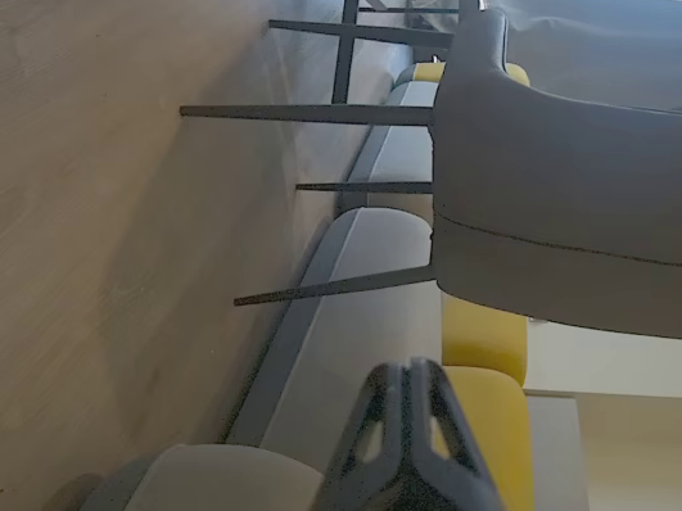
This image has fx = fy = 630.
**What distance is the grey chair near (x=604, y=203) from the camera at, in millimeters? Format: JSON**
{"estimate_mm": 940}

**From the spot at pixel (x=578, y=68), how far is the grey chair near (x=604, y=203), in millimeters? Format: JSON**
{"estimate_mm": 2922}

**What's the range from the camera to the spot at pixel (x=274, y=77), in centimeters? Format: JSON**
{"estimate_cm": 150.3}

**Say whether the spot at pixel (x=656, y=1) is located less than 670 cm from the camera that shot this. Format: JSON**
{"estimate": true}

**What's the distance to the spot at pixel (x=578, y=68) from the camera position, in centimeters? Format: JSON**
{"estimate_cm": 352.1}

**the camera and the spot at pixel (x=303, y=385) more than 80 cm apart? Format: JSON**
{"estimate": true}

